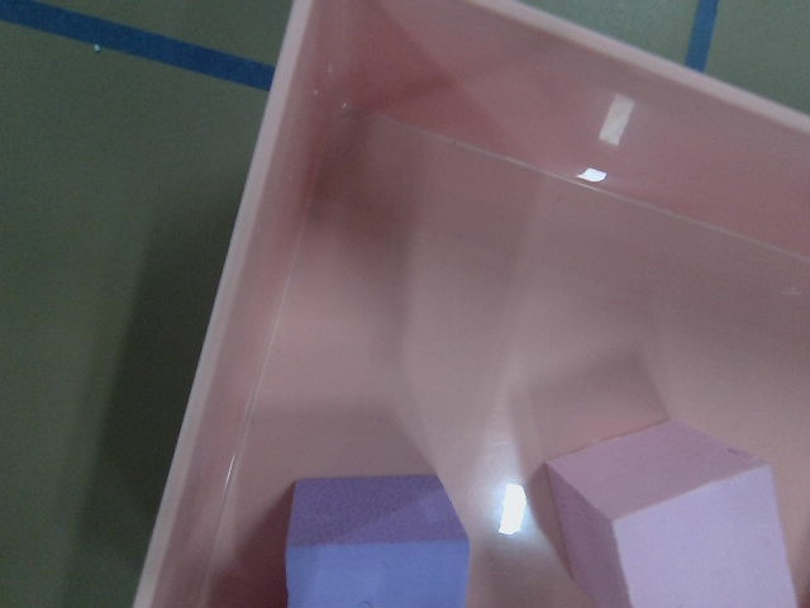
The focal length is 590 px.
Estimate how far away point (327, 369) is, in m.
0.247
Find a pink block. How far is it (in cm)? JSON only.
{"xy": [667, 509], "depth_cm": 20.7}
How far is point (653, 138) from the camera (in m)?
0.191
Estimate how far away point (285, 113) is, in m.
0.145
